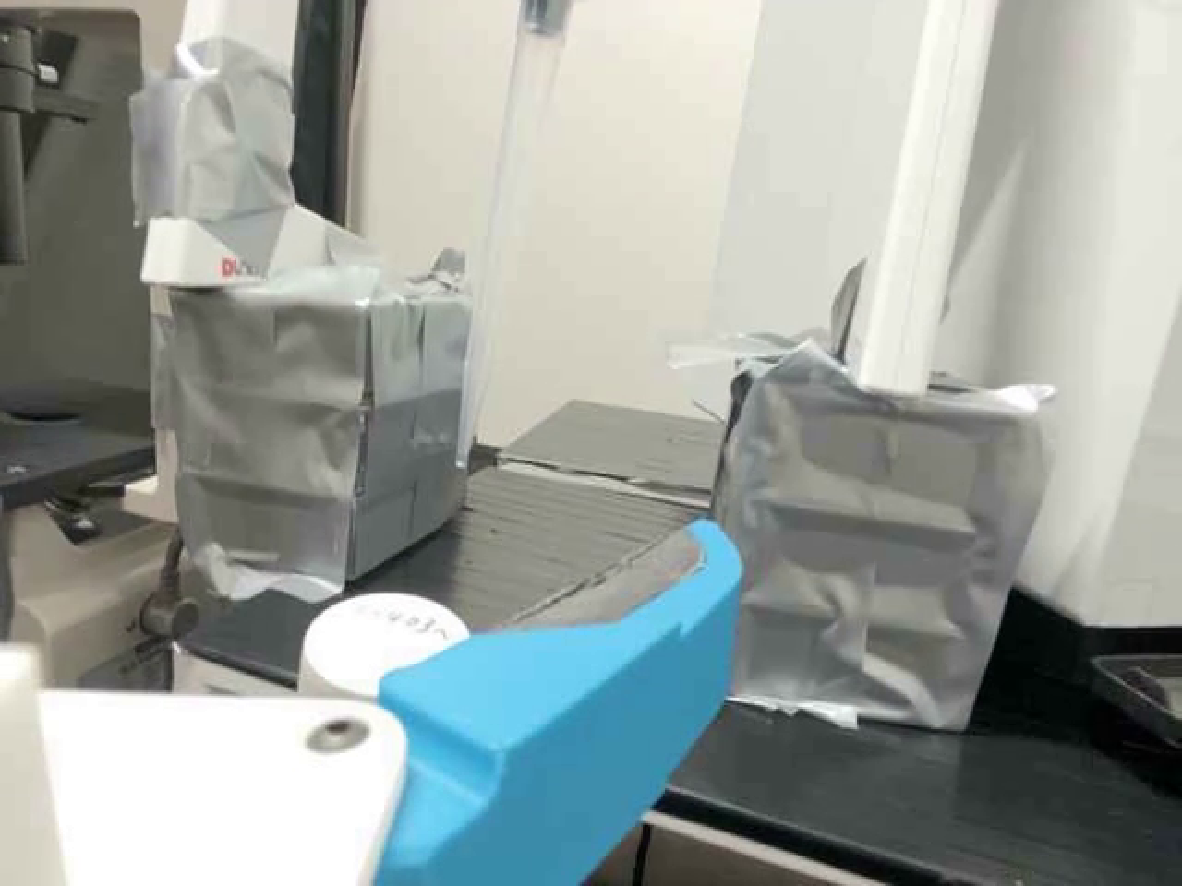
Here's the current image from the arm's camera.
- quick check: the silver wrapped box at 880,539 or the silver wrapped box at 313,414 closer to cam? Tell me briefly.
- The silver wrapped box at 880,539, it seems.
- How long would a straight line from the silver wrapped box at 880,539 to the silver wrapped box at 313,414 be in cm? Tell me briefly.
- roughly 21.2 centimeters
